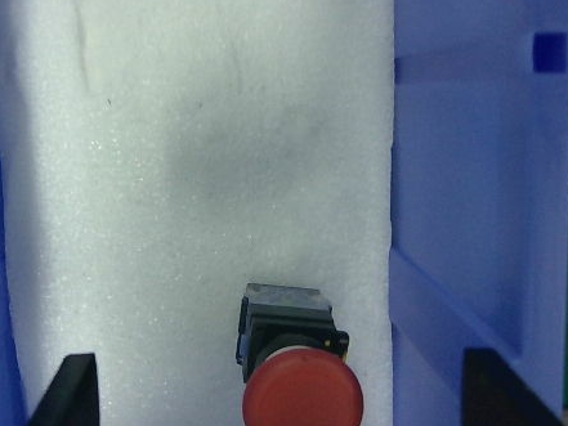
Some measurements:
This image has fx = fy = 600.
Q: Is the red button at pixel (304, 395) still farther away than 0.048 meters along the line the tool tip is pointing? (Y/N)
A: N.
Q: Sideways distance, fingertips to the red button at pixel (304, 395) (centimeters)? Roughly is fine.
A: Right: 1 centimeter.
